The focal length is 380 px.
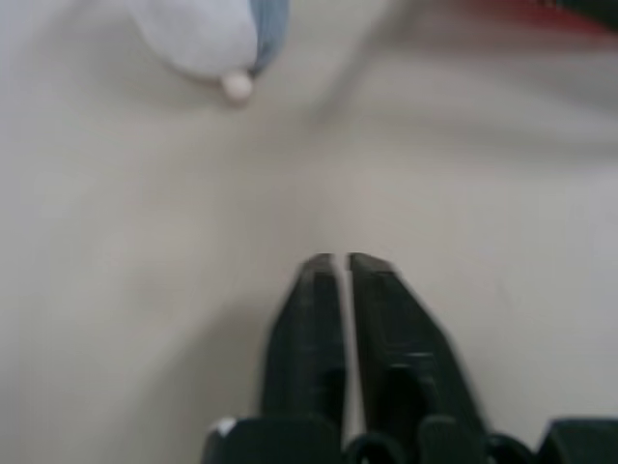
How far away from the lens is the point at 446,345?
6.9cm

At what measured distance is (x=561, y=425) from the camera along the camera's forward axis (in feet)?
0.19

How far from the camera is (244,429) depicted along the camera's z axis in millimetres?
52

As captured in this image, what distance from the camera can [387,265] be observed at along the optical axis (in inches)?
3.47

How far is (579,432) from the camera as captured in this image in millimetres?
56

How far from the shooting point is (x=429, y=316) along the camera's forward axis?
0.07 metres

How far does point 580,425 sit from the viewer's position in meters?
0.06
